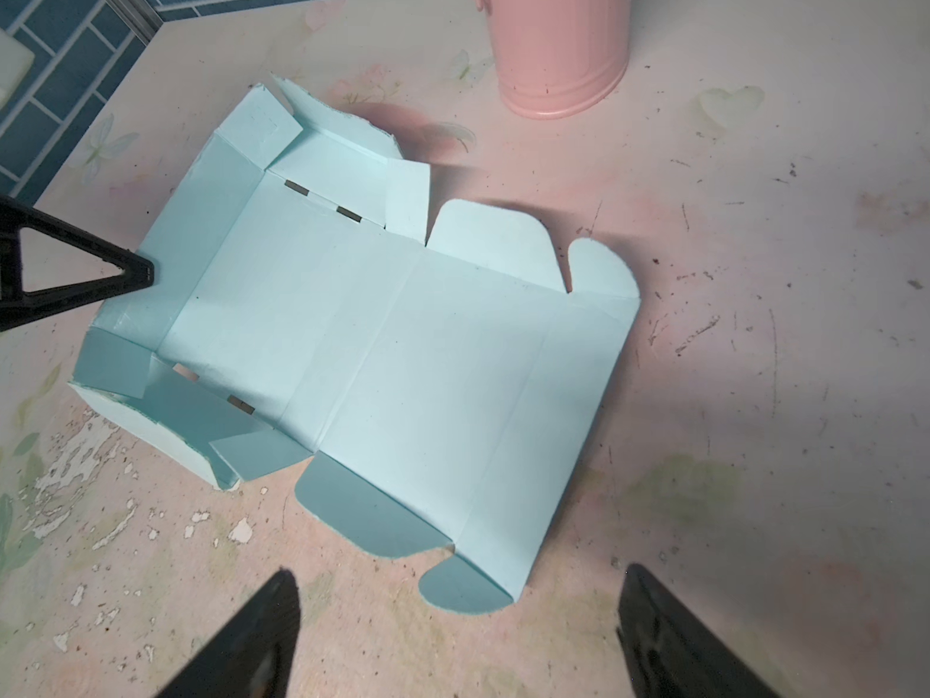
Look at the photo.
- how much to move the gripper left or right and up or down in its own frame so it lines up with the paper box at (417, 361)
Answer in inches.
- Left 0.7 inches / down 0.9 inches.
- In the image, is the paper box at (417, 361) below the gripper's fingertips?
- No.
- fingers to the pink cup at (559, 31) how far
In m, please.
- 0.279 meters.
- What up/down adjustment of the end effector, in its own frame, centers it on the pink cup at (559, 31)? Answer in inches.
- Up 5.6 inches.
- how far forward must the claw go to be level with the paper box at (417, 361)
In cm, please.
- 15.5 centimeters.
